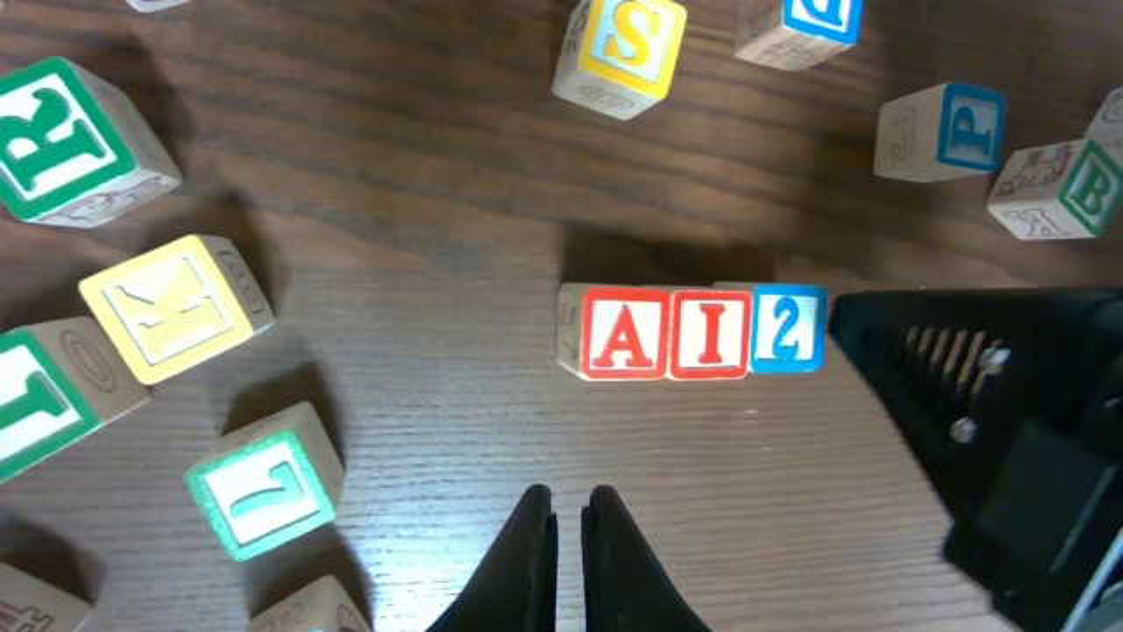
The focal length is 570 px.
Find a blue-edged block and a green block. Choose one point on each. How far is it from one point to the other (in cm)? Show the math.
Blue-edged block: at (790, 306), depth ≈ 19.5 cm
Green block: at (48, 418), depth ≈ 13.9 cm
Gap across the image ≈ 20.6 cm
Depth gap = 19.5 - 13.9 = 5.6 cm
Total distance = sqrt(gap across the image^2 + depth gap^2) = sqrt(20.6^2 + 5.6^2) = 21.3 cm
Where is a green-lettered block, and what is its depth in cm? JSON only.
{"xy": [267, 481], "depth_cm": 15.5}
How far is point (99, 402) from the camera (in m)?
0.15
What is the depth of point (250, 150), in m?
0.17
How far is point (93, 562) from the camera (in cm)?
17.1
